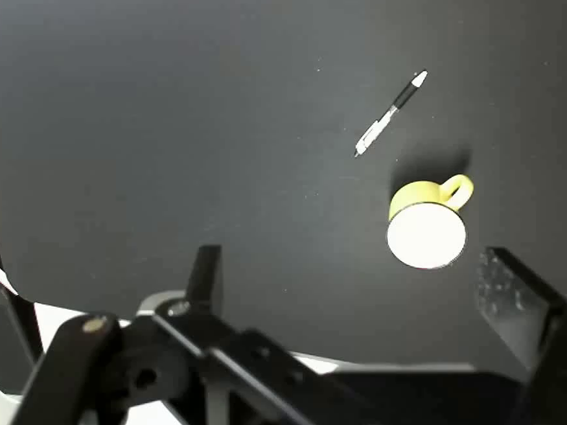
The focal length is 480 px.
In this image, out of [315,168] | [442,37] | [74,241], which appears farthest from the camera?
[74,241]

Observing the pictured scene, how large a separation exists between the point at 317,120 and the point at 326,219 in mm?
152

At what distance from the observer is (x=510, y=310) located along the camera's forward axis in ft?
0.471

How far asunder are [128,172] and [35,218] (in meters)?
0.224

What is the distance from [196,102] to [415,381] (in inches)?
24.58

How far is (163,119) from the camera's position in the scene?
2.278 feet

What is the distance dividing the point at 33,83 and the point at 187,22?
0.274 m

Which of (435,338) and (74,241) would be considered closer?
(435,338)

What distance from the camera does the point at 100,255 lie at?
83.3 cm

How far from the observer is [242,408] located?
9.8 centimetres

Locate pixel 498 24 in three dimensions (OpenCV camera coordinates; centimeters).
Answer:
(24.8, -21.7, 56.0)

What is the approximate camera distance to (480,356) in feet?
2.513

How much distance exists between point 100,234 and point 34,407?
0.780 metres

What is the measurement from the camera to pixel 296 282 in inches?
30.44

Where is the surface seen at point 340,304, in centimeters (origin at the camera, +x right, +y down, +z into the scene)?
(9.2, 15.0, 77.6)

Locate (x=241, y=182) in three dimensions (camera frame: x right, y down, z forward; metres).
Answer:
(-0.064, -0.046, 0.714)

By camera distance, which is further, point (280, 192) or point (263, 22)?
point (280, 192)

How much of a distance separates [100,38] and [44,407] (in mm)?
676

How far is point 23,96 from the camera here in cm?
72.3

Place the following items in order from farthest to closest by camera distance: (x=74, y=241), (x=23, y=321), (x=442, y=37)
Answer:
(x=23, y=321), (x=74, y=241), (x=442, y=37)

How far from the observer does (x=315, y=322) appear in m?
0.801

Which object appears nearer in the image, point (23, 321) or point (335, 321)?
point (335, 321)

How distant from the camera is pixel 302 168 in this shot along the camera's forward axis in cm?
68.5
